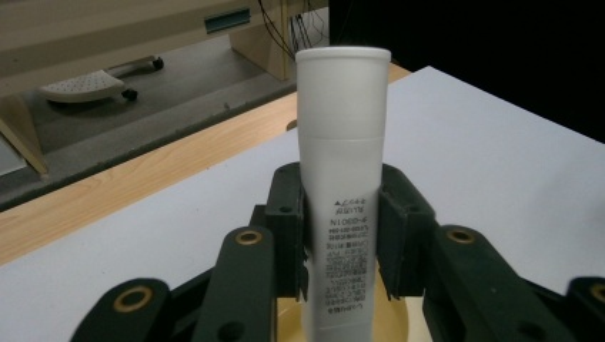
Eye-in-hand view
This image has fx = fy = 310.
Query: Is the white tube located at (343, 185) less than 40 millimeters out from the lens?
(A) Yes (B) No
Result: B
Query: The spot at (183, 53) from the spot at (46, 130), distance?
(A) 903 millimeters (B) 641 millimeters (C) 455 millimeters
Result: A
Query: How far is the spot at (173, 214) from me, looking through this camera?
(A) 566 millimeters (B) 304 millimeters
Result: B
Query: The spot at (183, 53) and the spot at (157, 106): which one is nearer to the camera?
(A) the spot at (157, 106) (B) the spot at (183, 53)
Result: A
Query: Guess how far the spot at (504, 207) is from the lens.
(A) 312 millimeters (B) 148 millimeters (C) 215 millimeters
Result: A
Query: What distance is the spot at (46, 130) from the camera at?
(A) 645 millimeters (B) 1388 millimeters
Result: B
